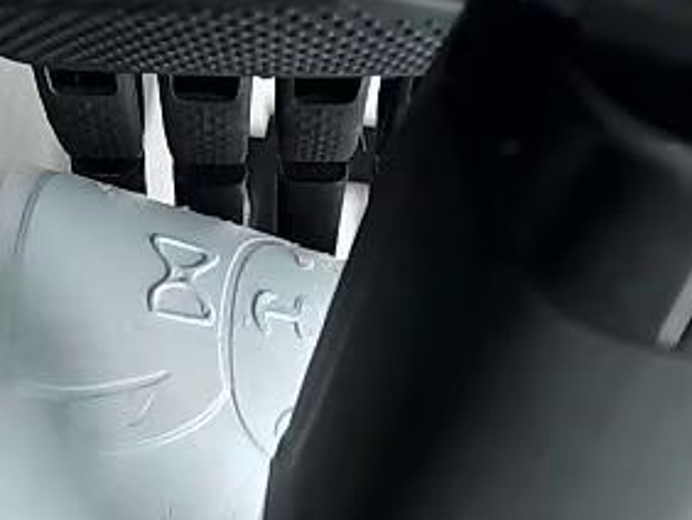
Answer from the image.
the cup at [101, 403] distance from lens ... 105 mm
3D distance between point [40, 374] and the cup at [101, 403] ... 10 mm
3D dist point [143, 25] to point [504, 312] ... 59 mm
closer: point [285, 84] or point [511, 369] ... point [511, 369]
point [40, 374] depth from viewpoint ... 103 mm
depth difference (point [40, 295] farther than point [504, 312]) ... 64 mm
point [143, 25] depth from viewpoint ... 82 mm
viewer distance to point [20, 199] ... 111 mm
